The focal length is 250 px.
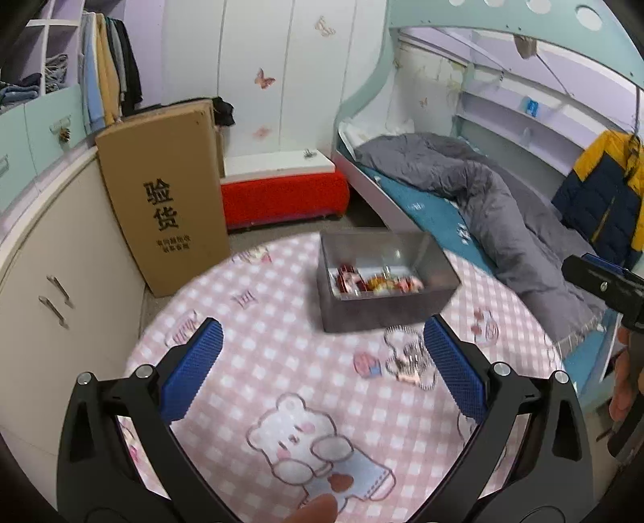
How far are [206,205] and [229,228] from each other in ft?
1.732

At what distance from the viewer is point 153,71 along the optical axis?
83.4 centimetres

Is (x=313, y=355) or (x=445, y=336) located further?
(x=313, y=355)

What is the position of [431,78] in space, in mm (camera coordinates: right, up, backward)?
(841, 1337, -1483)

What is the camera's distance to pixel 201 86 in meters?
1.078

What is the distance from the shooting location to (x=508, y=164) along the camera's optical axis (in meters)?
1.460

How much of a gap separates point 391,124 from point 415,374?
1.844 meters

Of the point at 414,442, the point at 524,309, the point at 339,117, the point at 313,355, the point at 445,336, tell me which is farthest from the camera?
the point at 339,117

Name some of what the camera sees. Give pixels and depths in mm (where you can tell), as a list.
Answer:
- pink checked cloth [281,362]: 227 mm
- silver chain necklace [407,360]
- grey duvet [502,217]: 761 mm
- tall cardboard box [169,200]: 793 mm
- grey metal tin [386,309]: 238 mm
- red bench [281,193]: 1358 mm

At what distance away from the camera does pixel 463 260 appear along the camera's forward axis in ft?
1.208

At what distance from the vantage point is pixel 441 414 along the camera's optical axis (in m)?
0.187

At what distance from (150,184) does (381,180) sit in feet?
3.535

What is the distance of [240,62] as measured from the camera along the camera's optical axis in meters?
1.076

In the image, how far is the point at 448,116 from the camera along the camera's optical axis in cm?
176.7

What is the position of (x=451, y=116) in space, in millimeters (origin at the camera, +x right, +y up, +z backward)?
(1133, 1175, -1771)

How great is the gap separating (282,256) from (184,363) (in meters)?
0.269

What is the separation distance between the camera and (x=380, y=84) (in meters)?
1.423

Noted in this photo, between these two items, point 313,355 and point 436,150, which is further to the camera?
point 436,150
